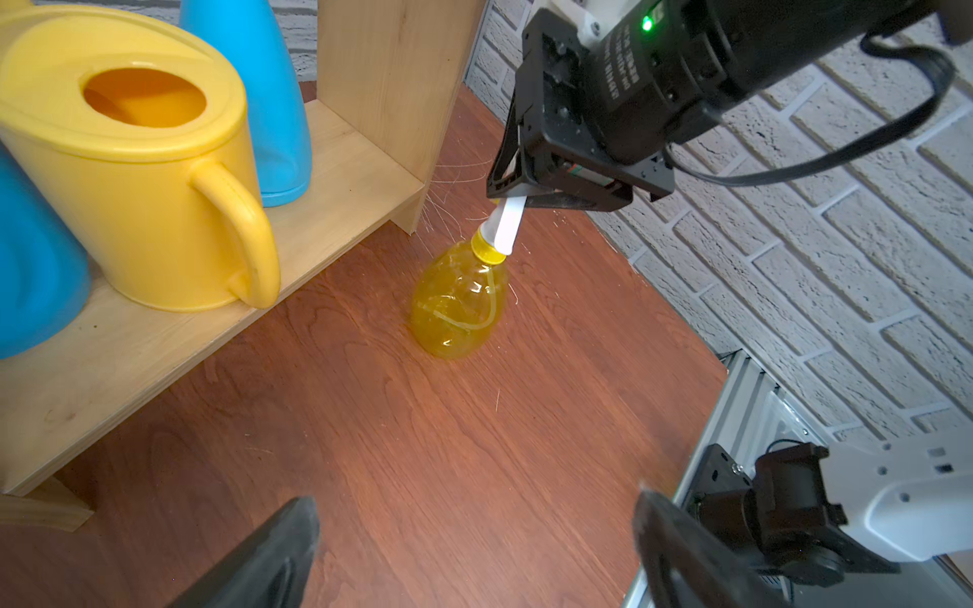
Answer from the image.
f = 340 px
Rejecting the object shown higher in the frame, which of the yellow bottle located at <461, 290> or the yellow watering can located at <123, 100> would be chosen?
Answer: The yellow bottle.
For someone facing the camera, would it be right to tell them the yellow watering can located at <123, 100> is on their left compared to the yellow bottle located at <461, 290>?
Answer: No.
Would a student be correct in claiming the camera is closer to the yellow watering can located at <123, 100> than to the yellow bottle located at <461, 290>?
Answer: Yes.
If the camera wanted to lean toward the yellow watering can located at <123, 100>, which way would it lean, right or left?
Answer: Left.
If fog creeps into the image from the bottom edge, which of the yellow watering can located at <123, 100> or the yellow bottle located at <461, 290> is swallowed first?
Answer: The yellow bottle.
If a second camera were placed far out along the first camera's view direction, facing back at it, which object would it see as closer, the yellow watering can located at <123, 100> or the yellow bottle located at <461, 290>?
Answer: The yellow bottle.
